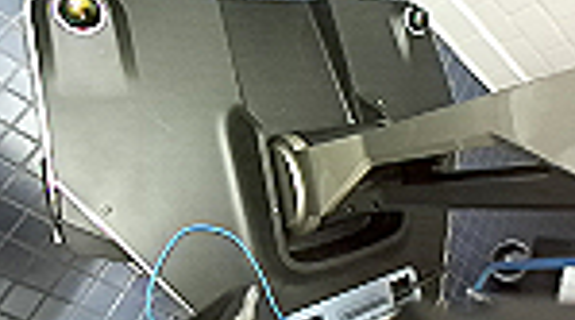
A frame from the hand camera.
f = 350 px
From this vantage point, how far off is the surface at <569, 233>? (Unit: cm) Tell me briefly.
Answer: The depth at the surface at <569, 233> is 130.3 centimeters.
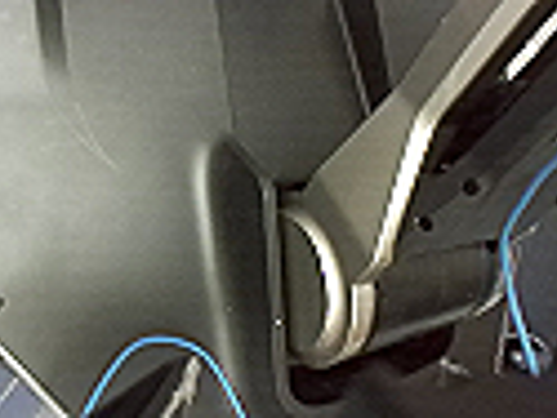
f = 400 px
From this vantage point, how far off is the surface at <55, 206>? (Unit: cm) Tell me briefly.
Answer: The depth at the surface at <55, 206> is 25.0 centimeters.
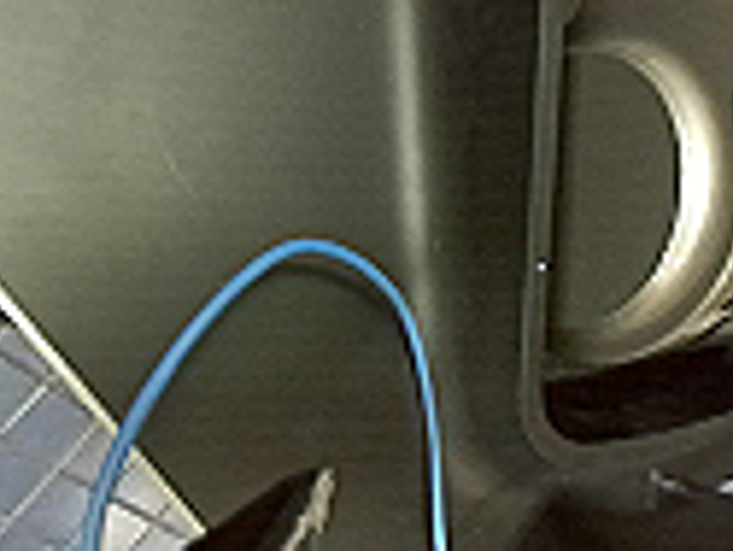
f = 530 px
From this vantage point, how far off is the surface at <378, 254>? (Unit: cm) Tell me briefly.
Answer: The depth at the surface at <378, 254> is 19.5 centimeters.
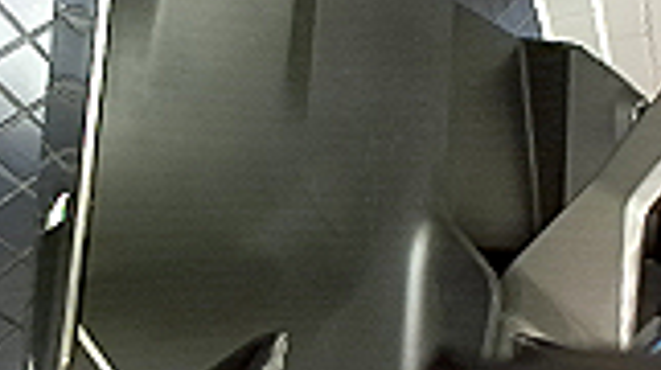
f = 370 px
From this vantage point, how far off is the surface at <585, 170>? (Unit: cm) Tell me briefly.
Answer: The depth at the surface at <585, 170> is 41.1 centimeters.
